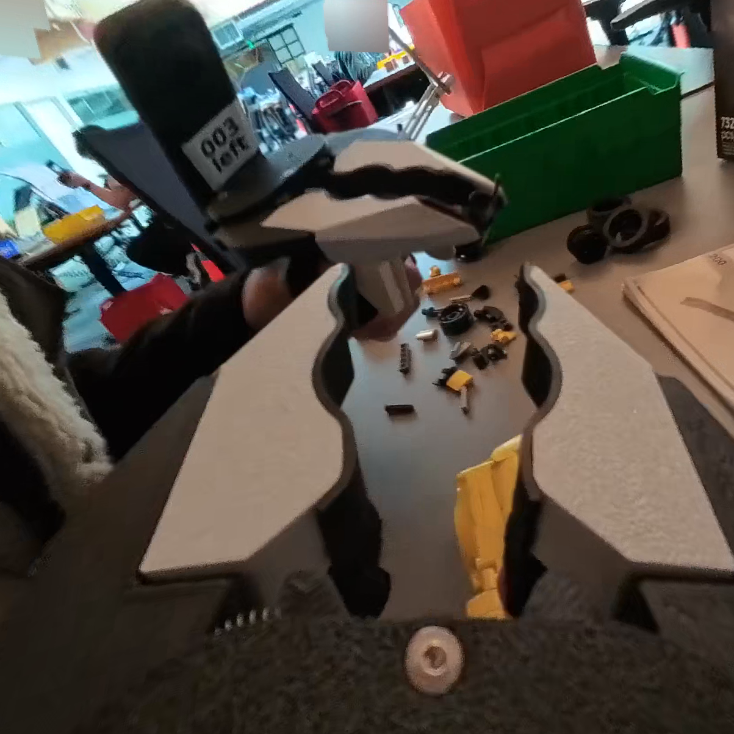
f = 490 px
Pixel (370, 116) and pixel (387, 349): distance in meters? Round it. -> Pixel (387, 349) lies at a distance from pixel (370, 116) of about 3.00 metres.
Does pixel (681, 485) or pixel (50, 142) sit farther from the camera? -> Between pixel (681, 485) and pixel (50, 142), the object deeper in the scene is pixel (50, 142).
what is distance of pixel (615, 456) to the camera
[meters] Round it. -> Pixel (615, 456) sits 0.07 metres from the camera.
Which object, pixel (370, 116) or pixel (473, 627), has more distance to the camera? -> Of pixel (370, 116) and pixel (473, 627), the more distant from the viewpoint is pixel (370, 116).
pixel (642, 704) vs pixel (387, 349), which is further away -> Comparing how far pixel (642, 704) and pixel (387, 349) are from the camera, the farther is pixel (387, 349).
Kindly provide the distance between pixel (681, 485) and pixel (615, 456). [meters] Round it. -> The segment joining pixel (681, 485) and pixel (615, 456) has a length of 0.01 metres.
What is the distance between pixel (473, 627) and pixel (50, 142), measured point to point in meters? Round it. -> The vector from pixel (473, 627) to pixel (50, 142) has a length of 6.62 metres.
